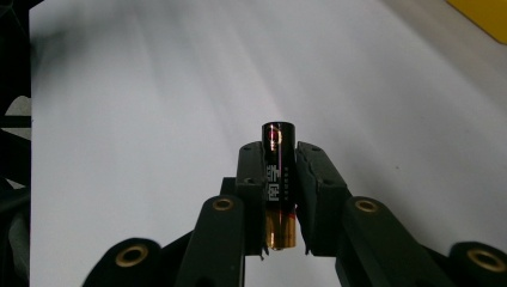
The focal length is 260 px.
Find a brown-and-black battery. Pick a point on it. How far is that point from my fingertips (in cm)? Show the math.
Where the fingertips would meet: pixel (273, 163), depth ≈ 11.2 cm
Brown-and-black battery: pixel (279, 139), depth ≈ 9.4 cm
Forward = object depth − fingertip depth = 9.4 − 11.2 = -1.8 cm
Right of the fingertips ≈ 0.1 cm
Down from the fingertips ≈ -1.0 cm
Total distance = √(forward² + right² + down²) = √((-1.8)² + 0.1² + (-1.0)²) = 2.1 cm
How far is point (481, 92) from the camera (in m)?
0.146
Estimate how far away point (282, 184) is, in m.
0.090
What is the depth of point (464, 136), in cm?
14.0
